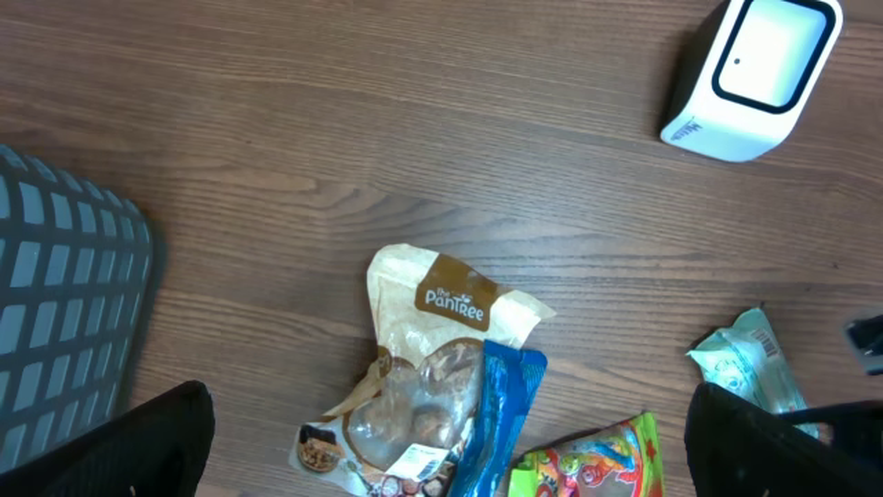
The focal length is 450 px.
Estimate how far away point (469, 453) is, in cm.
37.2
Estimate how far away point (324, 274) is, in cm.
41.0
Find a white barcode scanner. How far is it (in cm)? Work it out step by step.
Location: (762, 43)
Edge pixels: (691, 42), (805, 98)
Apparent span = sqrt((805 - 691)^2 + (98 - 42)^2) = 127 px
Actual span: about 10.3 cm
Depth = focal length * actual span / apparent span = 450 * 10.3 / 127 = 36.5 cm
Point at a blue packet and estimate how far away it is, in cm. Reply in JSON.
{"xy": [513, 366], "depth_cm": 37.8}
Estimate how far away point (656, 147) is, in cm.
42.4
